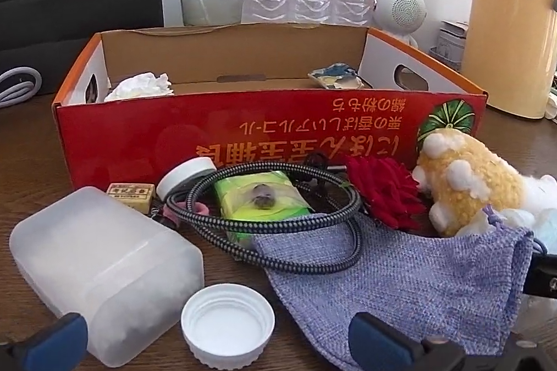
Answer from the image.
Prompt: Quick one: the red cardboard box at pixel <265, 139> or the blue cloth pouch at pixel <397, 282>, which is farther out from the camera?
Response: the red cardboard box

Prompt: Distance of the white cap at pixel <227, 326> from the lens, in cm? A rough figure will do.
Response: 18 centimetres

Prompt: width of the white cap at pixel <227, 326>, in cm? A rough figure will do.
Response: 4 centimetres

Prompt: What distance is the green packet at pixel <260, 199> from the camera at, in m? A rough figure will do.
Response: 0.24 metres

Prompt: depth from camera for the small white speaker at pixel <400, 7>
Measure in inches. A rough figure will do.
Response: 19 inches

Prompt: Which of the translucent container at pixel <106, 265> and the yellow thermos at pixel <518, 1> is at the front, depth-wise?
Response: the translucent container

